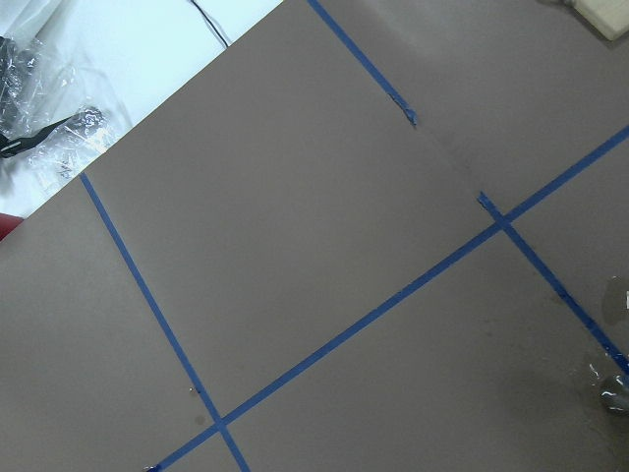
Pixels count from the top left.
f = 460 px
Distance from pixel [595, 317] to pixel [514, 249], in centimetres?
It comes to 10.1 centimetres.
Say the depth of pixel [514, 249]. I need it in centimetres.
Its depth is about 48.8 centimetres.
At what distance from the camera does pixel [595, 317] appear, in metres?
Somewhere near 0.459 metres.
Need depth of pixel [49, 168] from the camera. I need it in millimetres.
Close to 764 millimetres.
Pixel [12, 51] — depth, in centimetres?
77.2 centimetres or so.
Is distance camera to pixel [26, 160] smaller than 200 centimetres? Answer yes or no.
Yes
